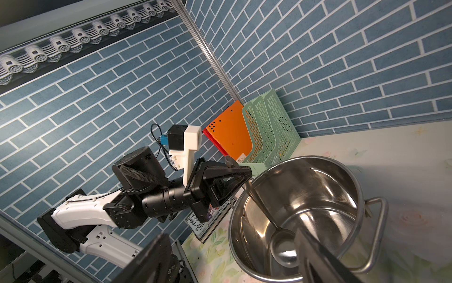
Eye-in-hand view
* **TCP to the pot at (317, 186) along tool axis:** 26 cm
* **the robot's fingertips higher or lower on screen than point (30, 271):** higher
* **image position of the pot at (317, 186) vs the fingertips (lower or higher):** higher
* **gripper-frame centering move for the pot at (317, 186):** right: 22 cm, down: 17 cm
